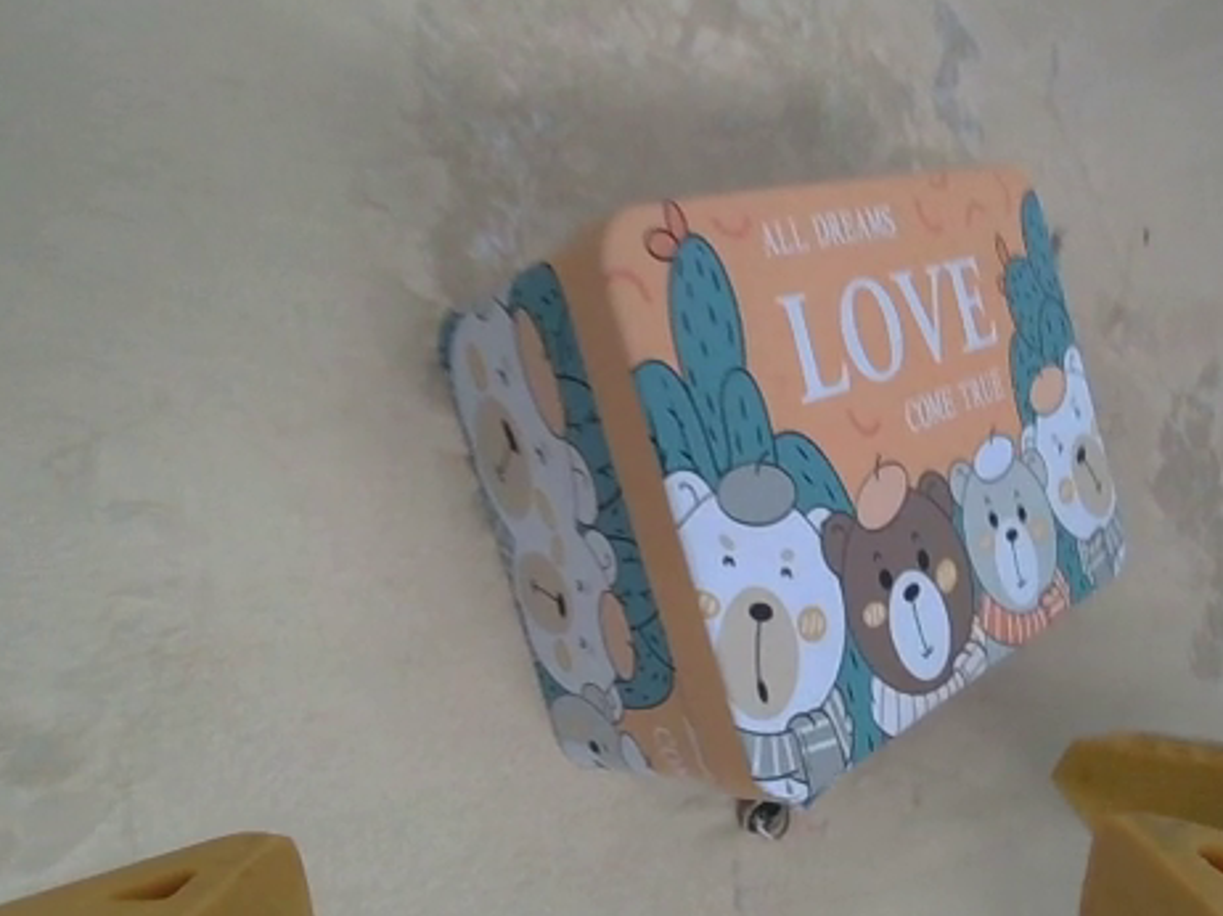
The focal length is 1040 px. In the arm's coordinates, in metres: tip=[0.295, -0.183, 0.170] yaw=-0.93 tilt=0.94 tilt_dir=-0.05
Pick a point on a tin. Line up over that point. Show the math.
Tin: pixel (848, 472)
Going straight down, the gripper lands at: (185, 782)
Offset right in the image ≈ 0.117 m
Offset up in the image ≈ 0.070 m
Image right, in the arm's axes = (cos(yaw), sin(yaw)) = (cos(-0.93), sin(-0.93)) = (0.598, -0.802)
Image up, in the arm's axes = (-sin(yaw), cos(yaw)) = (0.802, 0.598)
Move = offset right × image right + offset up × image up = 0.117 × (0.598, -0.802) + 0.070 × (0.802, 0.598) = (0.126, -0.052) m
Goal = tip + move = (0.295, -0.183) + (0.126, -0.052) = (0.421, -0.235) m
Length of the move = √(0.126² + (-0.052)²) = 0.136 m
Lined up already (within 0.02 m)? 0.136 ≥ 0.02, so no
